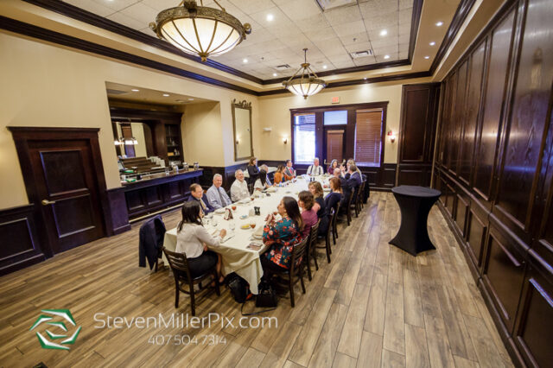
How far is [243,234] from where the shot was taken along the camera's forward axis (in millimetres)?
2832

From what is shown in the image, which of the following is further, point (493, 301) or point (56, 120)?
point (56, 120)

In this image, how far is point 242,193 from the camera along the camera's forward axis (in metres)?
4.91

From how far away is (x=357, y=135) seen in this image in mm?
8102

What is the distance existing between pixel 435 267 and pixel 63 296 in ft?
16.9

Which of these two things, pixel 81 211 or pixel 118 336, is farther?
pixel 81 211

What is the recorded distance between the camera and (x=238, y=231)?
2.93m

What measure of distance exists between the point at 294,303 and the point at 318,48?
5577mm

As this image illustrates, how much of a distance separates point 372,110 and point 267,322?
24.2ft

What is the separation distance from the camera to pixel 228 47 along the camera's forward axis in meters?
2.67

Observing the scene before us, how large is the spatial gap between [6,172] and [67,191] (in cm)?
85

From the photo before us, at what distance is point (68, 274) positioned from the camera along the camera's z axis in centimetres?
354

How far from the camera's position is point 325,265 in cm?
355

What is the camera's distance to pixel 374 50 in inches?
230

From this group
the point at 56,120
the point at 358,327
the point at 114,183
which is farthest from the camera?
the point at 114,183

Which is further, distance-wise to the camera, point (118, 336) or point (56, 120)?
point (56, 120)

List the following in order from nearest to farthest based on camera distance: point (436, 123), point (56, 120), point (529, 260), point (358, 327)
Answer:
point (529, 260), point (358, 327), point (56, 120), point (436, 123)

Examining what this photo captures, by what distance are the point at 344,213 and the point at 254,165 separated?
316 centimetres

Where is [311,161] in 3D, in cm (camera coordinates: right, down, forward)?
(138, -90, 908)

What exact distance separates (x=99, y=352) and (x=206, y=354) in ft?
3.44

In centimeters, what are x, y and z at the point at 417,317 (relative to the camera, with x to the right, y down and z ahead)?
(152, 144, 249)

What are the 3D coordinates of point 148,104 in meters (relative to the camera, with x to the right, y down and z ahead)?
(-4.37, -2.72, 7.85)

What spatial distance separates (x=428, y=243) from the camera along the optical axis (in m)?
3.86
